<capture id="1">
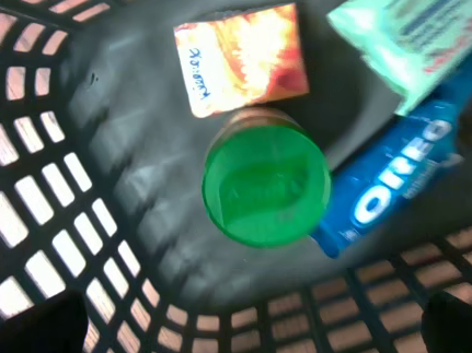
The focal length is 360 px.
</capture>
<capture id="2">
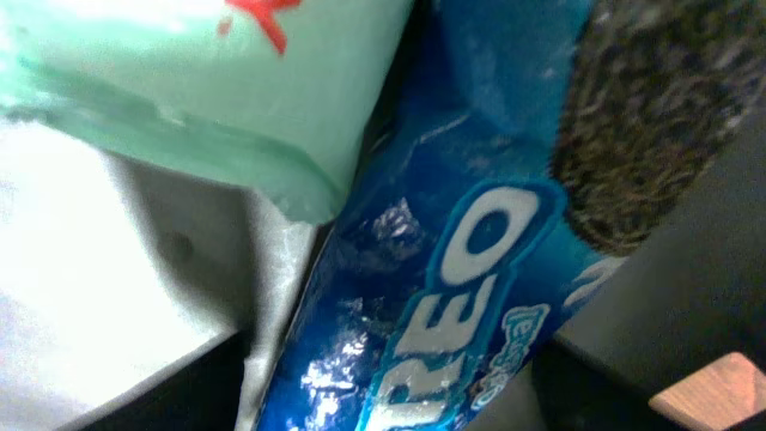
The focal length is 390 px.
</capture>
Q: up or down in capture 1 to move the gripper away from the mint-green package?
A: Down.
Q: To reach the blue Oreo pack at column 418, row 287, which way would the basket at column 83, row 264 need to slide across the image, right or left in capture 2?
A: Right.
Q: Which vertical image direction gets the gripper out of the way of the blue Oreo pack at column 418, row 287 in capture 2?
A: Down.
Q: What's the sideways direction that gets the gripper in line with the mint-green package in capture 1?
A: Right.
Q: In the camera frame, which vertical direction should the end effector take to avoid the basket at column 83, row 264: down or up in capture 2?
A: Down.
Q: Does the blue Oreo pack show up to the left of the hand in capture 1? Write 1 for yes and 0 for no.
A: 0
